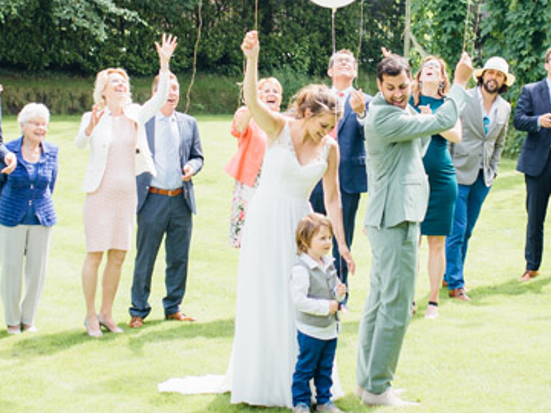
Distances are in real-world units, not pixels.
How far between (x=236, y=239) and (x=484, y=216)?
14.3 ft

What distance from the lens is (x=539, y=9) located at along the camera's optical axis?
609 inches

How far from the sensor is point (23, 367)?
6.78m

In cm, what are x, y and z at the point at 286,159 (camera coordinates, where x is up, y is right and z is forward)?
(23, 6, 588)

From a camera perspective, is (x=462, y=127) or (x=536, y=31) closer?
(x=462, y=127)

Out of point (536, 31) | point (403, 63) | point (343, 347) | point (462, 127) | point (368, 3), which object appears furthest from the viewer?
point (368, 3)

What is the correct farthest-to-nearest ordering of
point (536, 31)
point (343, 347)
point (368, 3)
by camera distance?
point (368, 3) → point (536, 31) → point (343, 347)

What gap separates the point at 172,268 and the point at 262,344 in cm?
210

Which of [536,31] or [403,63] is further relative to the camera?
[536,31]

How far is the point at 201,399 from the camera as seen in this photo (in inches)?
241

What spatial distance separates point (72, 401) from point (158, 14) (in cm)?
1740

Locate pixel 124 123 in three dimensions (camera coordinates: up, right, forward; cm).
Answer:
(52, -93, 760)

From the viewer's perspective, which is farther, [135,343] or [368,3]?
[368,3]

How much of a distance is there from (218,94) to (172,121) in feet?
49.5

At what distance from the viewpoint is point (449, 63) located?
55.0 feet

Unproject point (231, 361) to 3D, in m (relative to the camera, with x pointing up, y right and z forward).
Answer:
(-0.76, -0.21, 6.05)

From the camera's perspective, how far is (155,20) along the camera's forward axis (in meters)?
22.8

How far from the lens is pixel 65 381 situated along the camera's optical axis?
650cm

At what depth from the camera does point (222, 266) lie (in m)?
9.63

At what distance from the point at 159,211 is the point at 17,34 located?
14.4 m

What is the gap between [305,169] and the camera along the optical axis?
5881mm

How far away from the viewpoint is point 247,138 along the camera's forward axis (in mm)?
7045

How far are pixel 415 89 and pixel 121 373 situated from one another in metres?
2.30
